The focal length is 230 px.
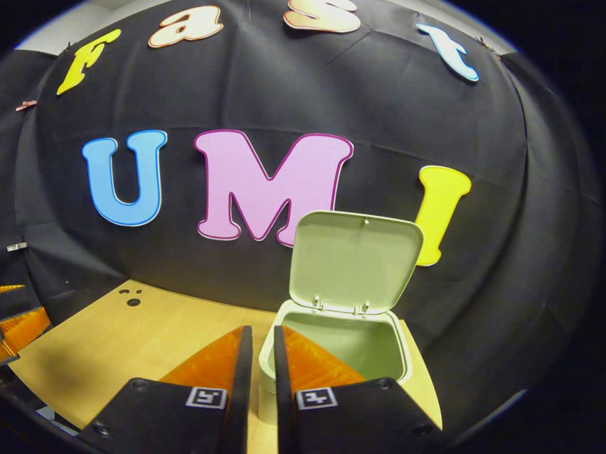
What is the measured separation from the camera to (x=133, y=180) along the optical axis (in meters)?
0.472

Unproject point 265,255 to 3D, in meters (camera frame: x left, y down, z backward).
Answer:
(0.093, 0.082, -0.572)

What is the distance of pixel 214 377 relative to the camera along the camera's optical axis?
73 millimetres

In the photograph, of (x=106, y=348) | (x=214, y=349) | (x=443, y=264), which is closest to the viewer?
(x=214, y=349)

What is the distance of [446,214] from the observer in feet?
1.651

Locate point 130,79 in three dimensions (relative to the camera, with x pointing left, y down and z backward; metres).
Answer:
(0.428, -0.467, -0.349)

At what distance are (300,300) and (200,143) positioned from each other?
0.424 m

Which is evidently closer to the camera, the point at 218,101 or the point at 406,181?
the point at 218,101

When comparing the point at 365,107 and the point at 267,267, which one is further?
the point at 267,267

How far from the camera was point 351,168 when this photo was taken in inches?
18.84

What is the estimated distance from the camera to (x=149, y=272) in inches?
25.90

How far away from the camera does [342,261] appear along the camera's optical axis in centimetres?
33.4

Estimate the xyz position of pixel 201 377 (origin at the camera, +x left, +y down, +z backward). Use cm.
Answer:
(4.0, 7.4, -7.1)

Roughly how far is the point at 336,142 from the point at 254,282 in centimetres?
47.4

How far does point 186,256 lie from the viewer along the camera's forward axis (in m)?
0.597

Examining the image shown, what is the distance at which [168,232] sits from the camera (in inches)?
21.68

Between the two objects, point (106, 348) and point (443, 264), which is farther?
point (443, 264)

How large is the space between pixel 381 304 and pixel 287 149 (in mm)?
385

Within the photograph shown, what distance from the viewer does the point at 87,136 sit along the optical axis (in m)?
0.379

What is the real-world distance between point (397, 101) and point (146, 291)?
103.5cm

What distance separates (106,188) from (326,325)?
2.244 ft

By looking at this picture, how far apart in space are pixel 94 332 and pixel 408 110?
1072 mm

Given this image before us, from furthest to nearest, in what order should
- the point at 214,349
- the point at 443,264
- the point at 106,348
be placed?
the point at 443,264 → the point at 106,348 → the point at 214,349
